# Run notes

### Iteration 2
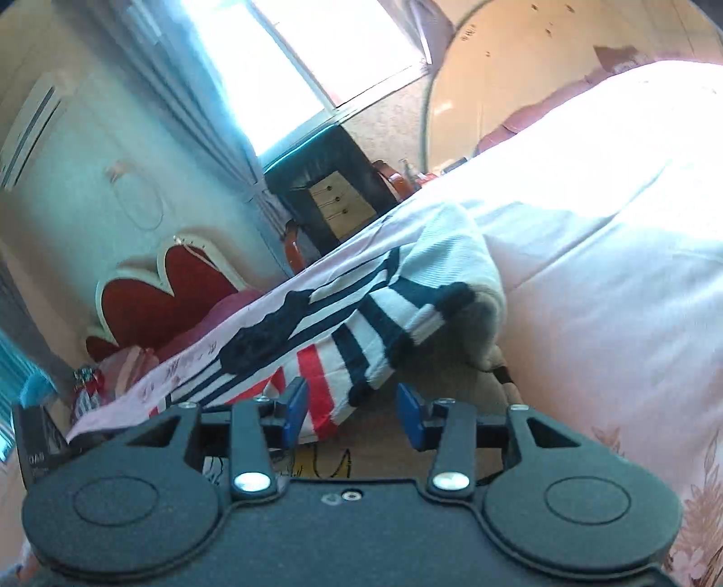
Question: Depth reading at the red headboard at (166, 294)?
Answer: around 1.77 m

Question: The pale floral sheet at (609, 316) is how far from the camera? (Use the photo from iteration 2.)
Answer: around 0.16 m


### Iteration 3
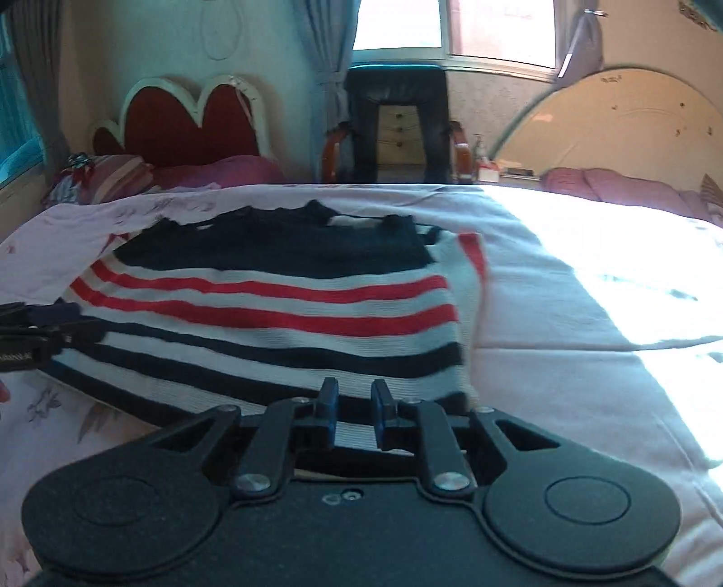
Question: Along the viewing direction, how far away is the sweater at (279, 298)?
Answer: around 0.27 m

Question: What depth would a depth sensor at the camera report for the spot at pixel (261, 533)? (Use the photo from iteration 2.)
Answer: around 0.05 m

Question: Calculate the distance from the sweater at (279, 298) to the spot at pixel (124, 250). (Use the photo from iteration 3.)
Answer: around 0.27 m


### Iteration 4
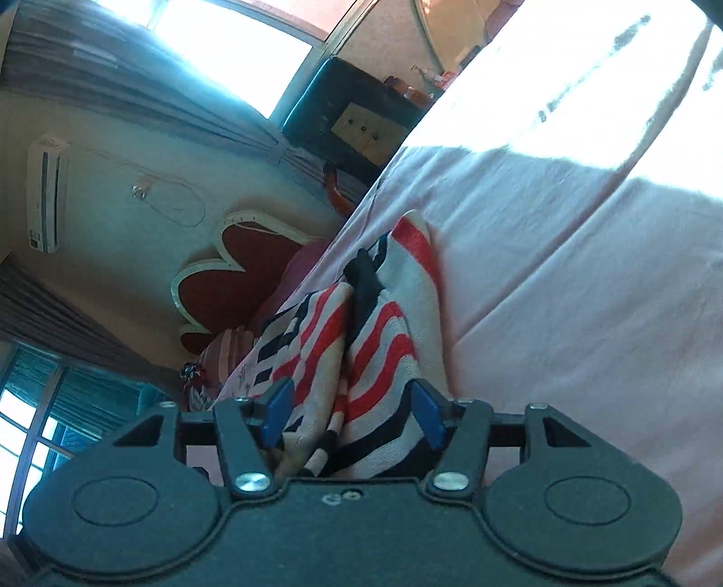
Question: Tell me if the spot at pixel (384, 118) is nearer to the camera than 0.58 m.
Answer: no

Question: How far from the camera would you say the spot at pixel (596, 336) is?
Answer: around 0.12 m

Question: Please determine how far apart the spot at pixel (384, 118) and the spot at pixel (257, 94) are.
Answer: around 0.64 m

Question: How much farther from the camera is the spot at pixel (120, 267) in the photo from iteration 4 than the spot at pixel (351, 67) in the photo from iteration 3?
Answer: 0.74 m

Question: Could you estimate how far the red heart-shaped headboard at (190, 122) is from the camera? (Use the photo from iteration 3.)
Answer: around 1.53 m

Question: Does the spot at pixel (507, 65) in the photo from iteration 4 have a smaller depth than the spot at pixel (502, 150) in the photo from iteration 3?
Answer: yes

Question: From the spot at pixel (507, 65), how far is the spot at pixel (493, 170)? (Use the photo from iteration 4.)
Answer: around 0.15 m

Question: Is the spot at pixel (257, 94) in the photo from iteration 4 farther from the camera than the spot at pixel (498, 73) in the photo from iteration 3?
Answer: yes

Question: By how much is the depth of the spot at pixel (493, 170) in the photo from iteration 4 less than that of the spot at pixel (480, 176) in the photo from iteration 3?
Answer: 1.13 m

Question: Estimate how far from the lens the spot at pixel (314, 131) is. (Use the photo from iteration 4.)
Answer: around 1.35 m

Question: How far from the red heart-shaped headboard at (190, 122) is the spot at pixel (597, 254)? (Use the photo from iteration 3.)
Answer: around 1.98 m

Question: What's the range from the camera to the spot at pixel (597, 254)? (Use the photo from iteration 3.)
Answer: around 0.30 m

